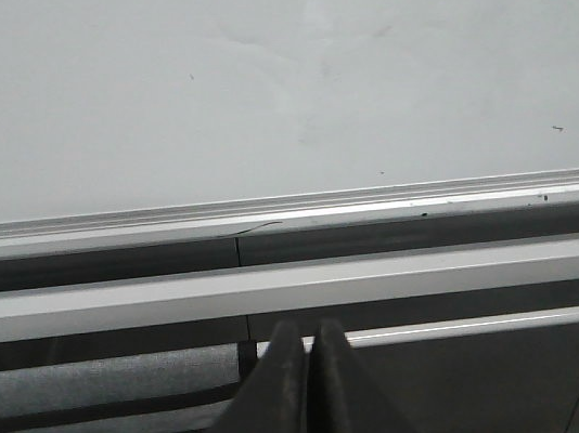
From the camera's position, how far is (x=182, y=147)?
0.221 meters

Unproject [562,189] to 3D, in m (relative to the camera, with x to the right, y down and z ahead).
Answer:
(0.128, -0.012, 0.248)

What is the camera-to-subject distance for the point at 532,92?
22.6cm

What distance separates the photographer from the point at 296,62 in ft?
0.677

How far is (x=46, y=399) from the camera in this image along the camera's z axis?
0.299 metres

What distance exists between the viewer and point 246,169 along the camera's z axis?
0.231 m

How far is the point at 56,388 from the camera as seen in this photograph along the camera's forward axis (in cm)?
29.5

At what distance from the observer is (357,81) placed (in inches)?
8.40

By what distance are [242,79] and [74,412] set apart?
0.217m

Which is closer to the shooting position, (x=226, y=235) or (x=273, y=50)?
(x=273, y=50)

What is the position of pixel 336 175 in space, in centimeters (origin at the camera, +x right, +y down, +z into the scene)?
(2.1, -1.8, 23.9)

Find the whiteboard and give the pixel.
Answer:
(284, 78)

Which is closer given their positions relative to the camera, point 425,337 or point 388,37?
point 388,37

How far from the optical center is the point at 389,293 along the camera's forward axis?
0.274 m

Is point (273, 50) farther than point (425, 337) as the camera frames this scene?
No

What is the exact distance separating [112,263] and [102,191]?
42 mm

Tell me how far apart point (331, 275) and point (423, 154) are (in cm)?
7.3

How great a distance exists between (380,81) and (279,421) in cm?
16.7
